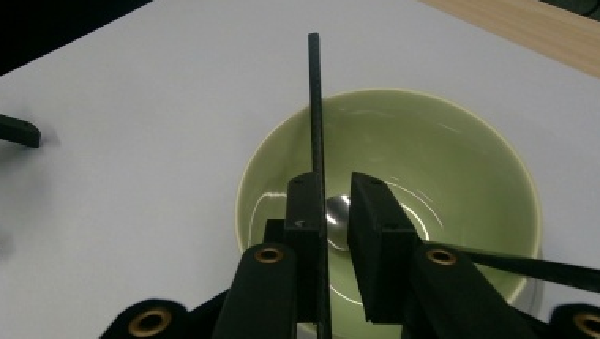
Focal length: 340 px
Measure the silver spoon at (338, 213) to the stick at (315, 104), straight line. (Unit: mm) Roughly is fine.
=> Close to 65 mm.
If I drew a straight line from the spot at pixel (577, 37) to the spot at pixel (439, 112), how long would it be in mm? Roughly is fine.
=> It's about 247 mm.
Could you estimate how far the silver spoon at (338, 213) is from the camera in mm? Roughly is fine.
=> Its depth is about 195 mm.
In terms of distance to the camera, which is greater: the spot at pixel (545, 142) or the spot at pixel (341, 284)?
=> the spot at pixel (545, 142)
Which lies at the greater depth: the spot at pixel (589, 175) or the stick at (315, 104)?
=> Probably the spot at pixel (589, 175).
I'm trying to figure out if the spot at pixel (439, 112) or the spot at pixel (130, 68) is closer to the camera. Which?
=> That would be the spot at pixel (439, 112).
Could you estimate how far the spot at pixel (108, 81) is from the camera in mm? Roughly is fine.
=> Approximately 325 mm.
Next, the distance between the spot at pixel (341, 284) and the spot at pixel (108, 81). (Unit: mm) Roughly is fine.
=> Somewhere around 289 mm.
